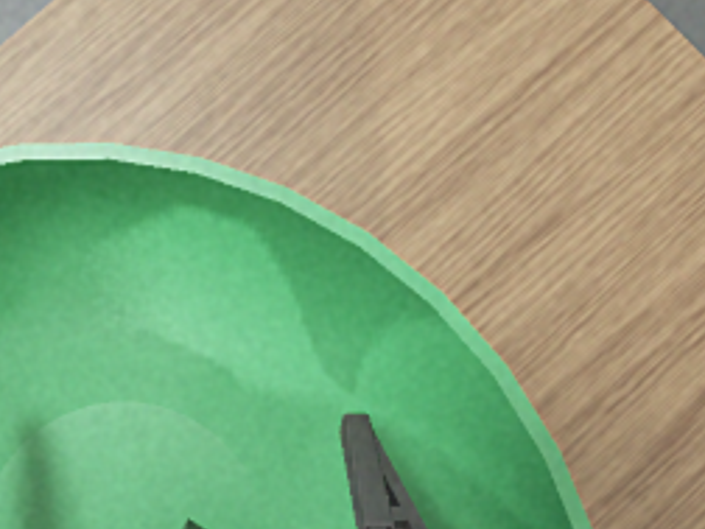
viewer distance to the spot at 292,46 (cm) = 17.5
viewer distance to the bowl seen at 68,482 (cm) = 15.4
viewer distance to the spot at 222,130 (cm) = 17.0
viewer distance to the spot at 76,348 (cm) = 15.3
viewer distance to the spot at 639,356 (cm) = 18.9
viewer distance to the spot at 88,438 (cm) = 15.6
